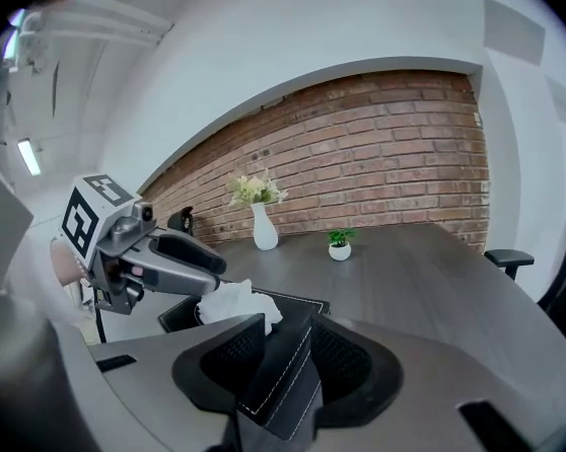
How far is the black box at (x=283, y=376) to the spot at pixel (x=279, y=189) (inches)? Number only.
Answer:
30.1
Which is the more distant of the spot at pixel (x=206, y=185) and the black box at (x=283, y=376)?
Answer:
spot at pixel (x=206, y=185)
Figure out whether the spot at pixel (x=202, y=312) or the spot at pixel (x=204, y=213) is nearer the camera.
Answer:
spot at pixel (x=202, y=312)
